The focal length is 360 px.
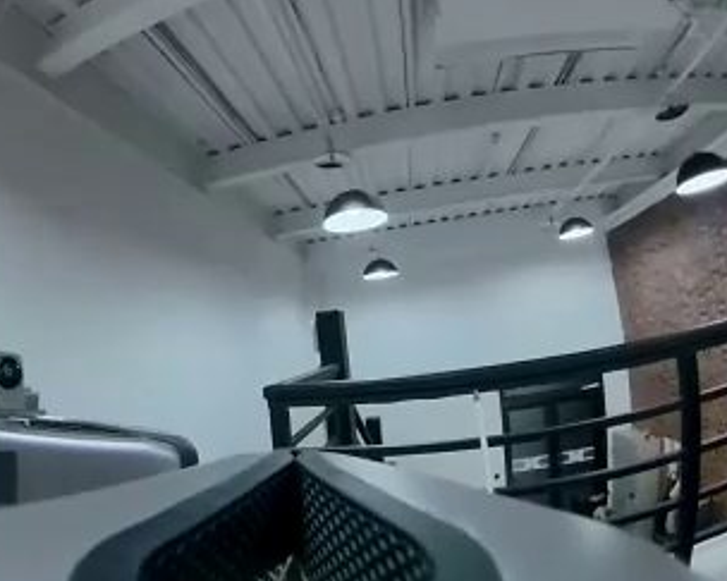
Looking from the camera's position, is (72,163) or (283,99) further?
(283,99)

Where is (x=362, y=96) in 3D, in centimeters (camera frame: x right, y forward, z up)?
(2.5, 277.8, 159.7)

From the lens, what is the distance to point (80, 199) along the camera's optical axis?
1749mm

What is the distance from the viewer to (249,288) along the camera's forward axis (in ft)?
13.473

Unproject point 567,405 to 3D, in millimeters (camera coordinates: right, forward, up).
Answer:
(3769, 6256, -2091)

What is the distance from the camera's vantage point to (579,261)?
6175mm

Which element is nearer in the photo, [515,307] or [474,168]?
[474,168]

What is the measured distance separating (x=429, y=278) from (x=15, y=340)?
583.5cm

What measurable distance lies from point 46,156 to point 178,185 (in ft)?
4.418

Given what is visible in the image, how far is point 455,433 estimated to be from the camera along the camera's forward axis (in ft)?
20.421

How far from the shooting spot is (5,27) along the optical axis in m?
1.058

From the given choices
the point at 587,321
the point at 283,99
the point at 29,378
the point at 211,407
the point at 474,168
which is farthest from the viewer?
the point at 587,321

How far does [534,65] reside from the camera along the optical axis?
101.02 inches

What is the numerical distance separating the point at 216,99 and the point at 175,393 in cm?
234.8

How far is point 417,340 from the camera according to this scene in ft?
20.644

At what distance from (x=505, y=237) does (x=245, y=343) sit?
481.3cm

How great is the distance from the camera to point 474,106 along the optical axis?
2894 mm

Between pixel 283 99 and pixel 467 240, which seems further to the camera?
pixel 467 240

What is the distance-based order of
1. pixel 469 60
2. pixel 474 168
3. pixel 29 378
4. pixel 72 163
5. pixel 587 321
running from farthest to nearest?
1. pixel 587 321
2. pixel 474 168
3. pixel 469 60
4. pixel 72 163
5. pixel 29 378

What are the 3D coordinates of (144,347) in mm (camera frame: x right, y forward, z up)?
(-1535, 2266, -427)

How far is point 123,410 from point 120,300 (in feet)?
2.415

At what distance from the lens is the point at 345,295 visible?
6.478 m

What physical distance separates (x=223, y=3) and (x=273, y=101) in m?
1.020
